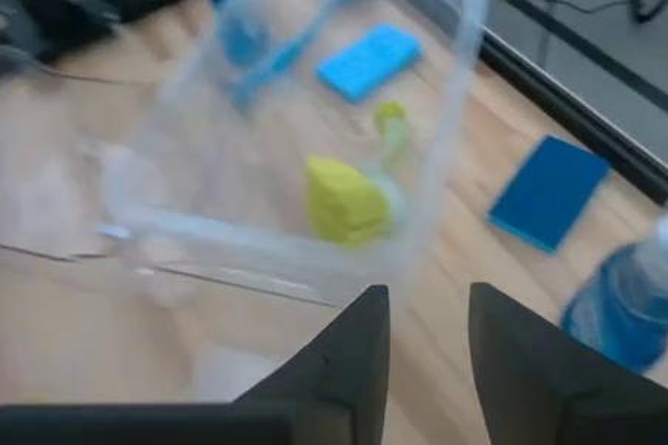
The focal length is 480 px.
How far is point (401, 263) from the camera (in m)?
0.232
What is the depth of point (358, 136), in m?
0.471
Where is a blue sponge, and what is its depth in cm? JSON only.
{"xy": [549, 189], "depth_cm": 40.8}
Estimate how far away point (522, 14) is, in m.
1.870
